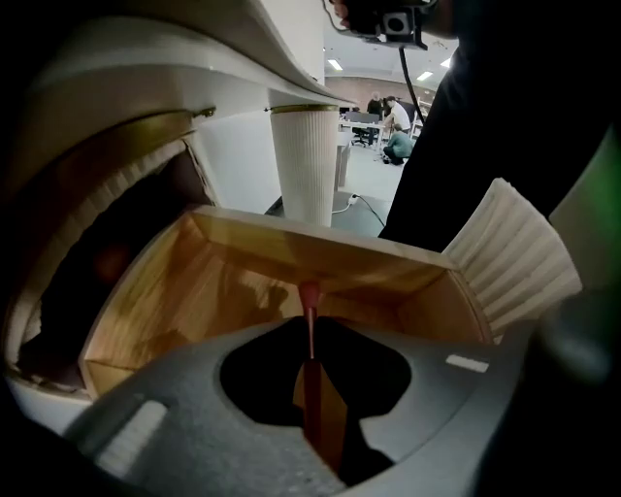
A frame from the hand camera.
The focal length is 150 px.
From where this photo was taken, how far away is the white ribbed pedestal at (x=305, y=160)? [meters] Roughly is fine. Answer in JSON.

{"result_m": 0.55}

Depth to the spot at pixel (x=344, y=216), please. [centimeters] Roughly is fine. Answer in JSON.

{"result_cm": 111}

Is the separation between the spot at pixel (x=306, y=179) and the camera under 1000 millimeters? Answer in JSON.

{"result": true}

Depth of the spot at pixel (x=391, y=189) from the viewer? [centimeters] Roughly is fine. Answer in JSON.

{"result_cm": 178}

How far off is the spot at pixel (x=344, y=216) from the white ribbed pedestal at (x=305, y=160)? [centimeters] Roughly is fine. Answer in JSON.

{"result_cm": 64}

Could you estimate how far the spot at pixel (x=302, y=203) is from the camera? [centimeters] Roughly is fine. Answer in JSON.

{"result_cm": 70}

